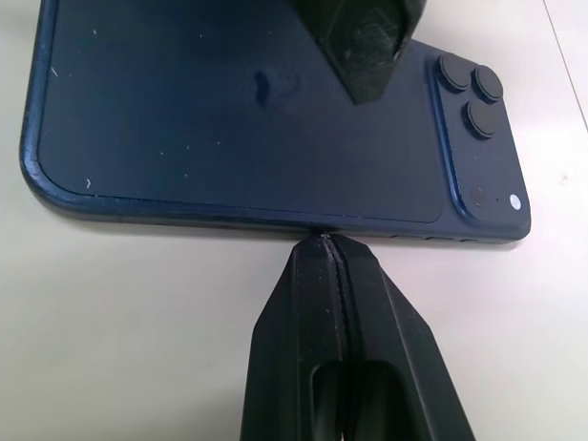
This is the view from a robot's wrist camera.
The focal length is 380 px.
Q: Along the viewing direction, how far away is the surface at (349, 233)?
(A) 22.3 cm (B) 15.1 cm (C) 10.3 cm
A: (C)
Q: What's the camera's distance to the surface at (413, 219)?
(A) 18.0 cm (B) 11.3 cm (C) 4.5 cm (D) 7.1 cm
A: (B)
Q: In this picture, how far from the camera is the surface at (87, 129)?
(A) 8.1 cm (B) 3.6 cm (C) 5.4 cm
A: (A)
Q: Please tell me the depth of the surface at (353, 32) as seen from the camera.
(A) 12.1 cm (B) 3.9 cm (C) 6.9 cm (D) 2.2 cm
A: (C)
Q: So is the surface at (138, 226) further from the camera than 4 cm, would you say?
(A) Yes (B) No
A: (A)
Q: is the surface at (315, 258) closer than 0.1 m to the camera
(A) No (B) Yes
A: (B)
